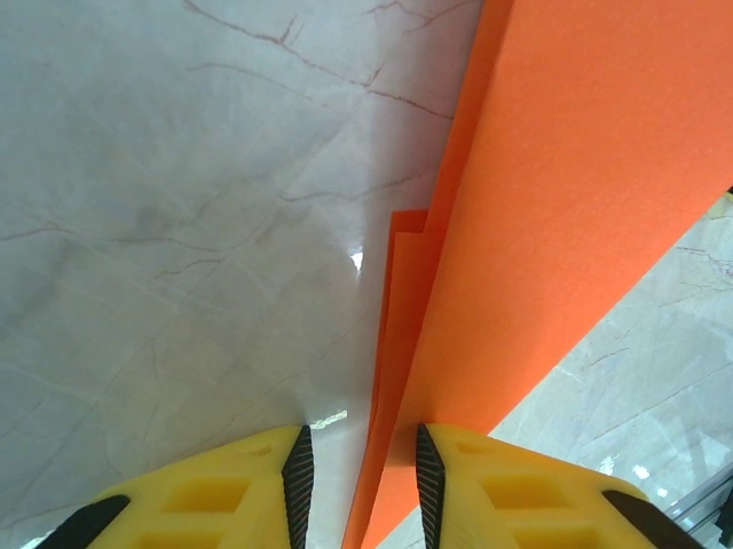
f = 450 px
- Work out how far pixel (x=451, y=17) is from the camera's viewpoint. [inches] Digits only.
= 2.8
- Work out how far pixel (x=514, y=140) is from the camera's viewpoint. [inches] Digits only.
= 3.1
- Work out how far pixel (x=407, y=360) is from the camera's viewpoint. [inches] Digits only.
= 3.7
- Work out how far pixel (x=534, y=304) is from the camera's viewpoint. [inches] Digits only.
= 3.9
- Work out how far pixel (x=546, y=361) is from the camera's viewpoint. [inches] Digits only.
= 4.4
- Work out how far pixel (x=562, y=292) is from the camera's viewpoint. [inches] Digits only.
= 4.0
